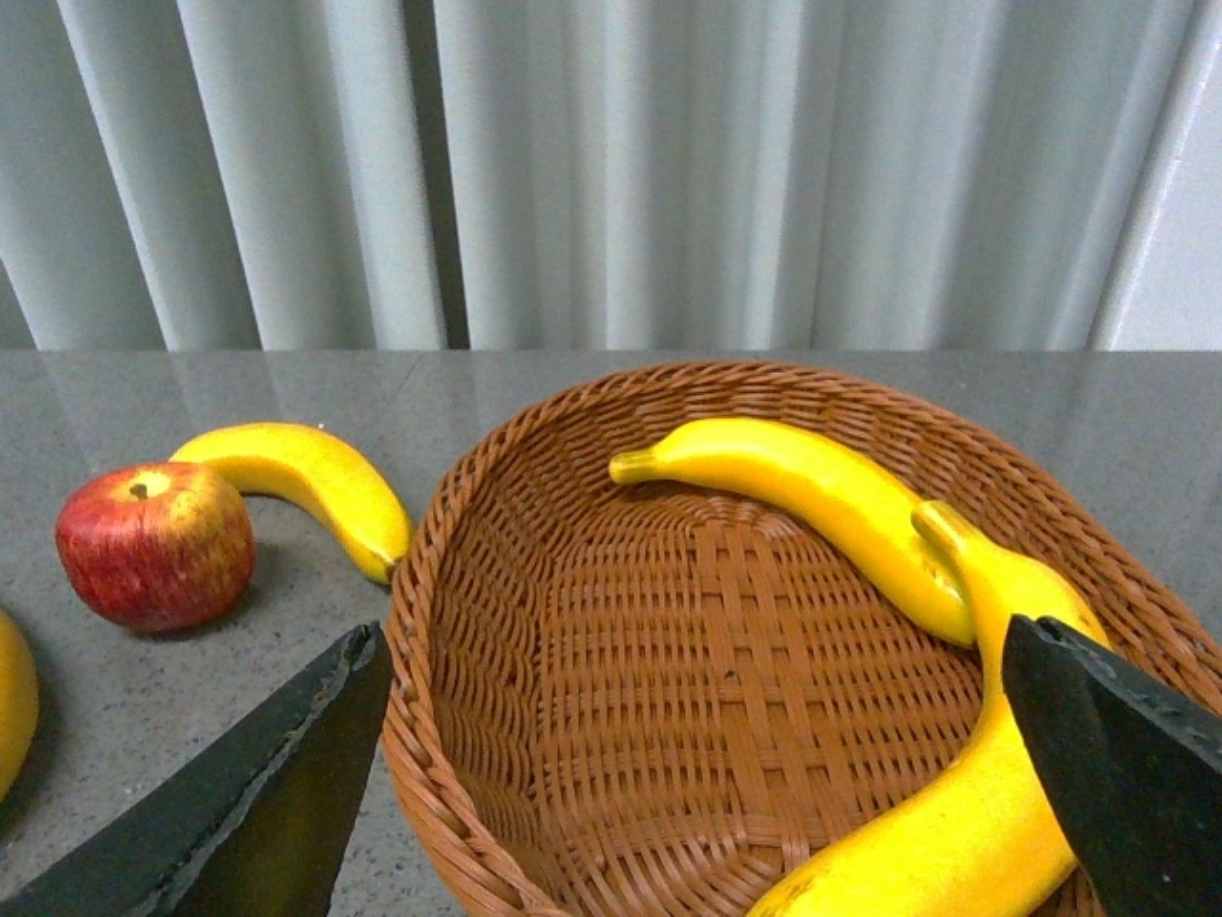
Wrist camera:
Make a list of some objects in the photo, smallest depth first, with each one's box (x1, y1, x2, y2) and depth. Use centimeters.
- yellow banana: [750, 501, 1107, 917]; 18.6 cm
- brown wicker basket: [384, 361, 1222, 915]; 28.2 cm
- yellow banana: [0, 611, 38, 799]; 28.3 cm
- red apple: [55, 462, 256, 632]; 30.6 cm
- yellow banana: [609, 416, 974, 648]; 33.6 cm
- yellow banana: [170, 422, 411, 585]; 39.0 cm

